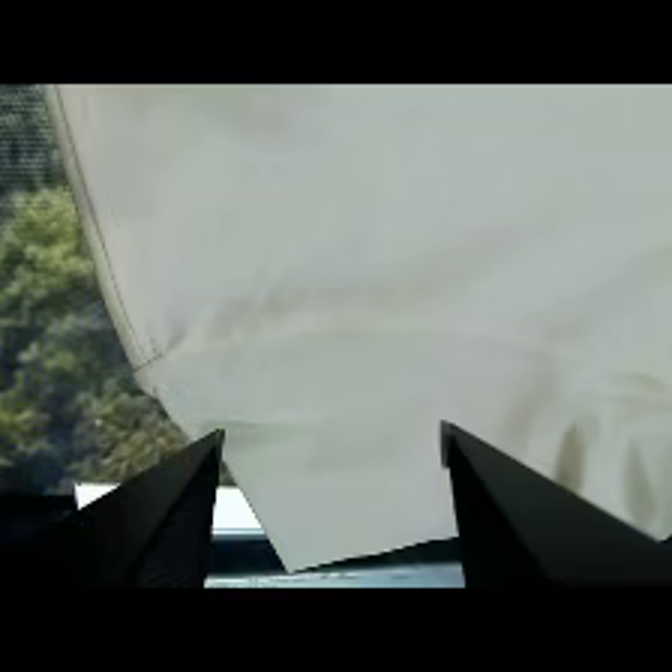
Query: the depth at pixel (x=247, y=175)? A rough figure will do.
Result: 9 inches
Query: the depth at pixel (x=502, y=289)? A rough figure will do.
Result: 11 inches
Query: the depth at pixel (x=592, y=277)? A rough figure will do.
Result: 11 inches
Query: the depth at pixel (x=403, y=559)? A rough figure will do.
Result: 12 inches
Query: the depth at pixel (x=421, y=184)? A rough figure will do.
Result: 10 inches
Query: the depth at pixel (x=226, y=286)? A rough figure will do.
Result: 9 inches
